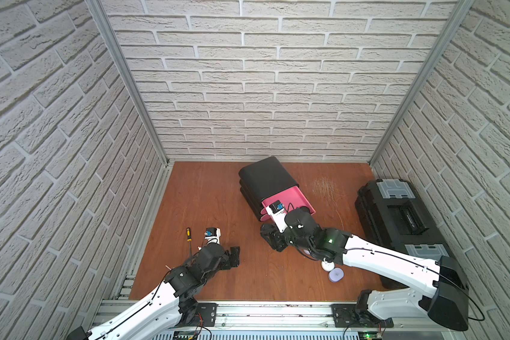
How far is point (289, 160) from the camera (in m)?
1.264
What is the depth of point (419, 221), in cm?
74.7
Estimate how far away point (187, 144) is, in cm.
118.3
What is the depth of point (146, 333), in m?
0.550
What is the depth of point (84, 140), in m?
0.678
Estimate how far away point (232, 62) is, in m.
0.860
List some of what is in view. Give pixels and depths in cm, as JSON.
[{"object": "black drawer cabinet", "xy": [261, 181], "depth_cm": 96.2}]
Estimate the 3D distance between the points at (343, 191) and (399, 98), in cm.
48.6
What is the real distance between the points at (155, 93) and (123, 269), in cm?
76.3
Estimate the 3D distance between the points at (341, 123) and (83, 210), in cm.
111.3
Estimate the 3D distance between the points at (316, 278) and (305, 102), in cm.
75.3
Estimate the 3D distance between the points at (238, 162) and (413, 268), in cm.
95.5
